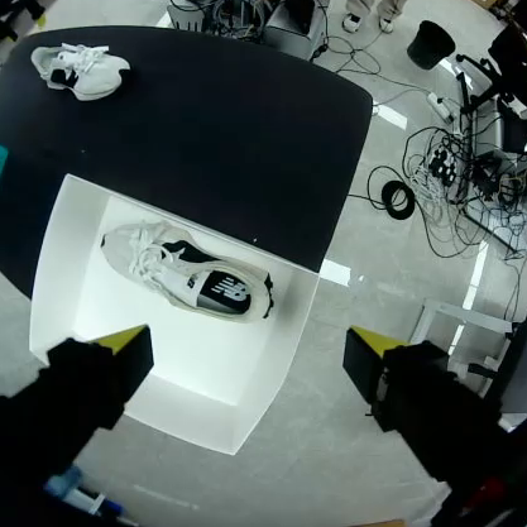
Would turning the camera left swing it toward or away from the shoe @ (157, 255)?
Toward.

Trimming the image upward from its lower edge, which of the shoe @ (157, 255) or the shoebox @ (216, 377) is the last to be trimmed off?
The shoe.

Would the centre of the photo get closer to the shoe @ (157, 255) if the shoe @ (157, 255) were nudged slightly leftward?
No.

